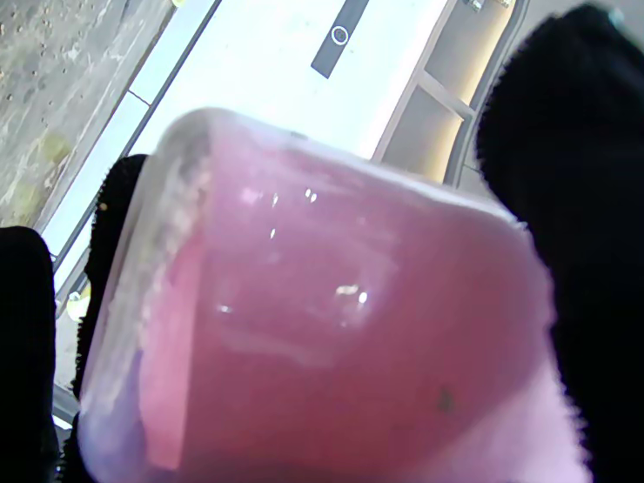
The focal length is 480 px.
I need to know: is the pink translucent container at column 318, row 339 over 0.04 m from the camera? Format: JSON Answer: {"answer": true}
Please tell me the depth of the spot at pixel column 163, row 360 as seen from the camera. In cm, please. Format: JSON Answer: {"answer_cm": 6.7}
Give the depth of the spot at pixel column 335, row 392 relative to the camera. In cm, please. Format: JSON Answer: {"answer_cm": 7.5}
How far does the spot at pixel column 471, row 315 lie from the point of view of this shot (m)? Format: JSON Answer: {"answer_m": 0.083}
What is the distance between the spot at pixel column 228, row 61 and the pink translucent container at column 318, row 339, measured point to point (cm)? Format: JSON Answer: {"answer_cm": 67.0}
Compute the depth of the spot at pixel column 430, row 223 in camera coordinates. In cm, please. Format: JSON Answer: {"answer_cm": 8.2}
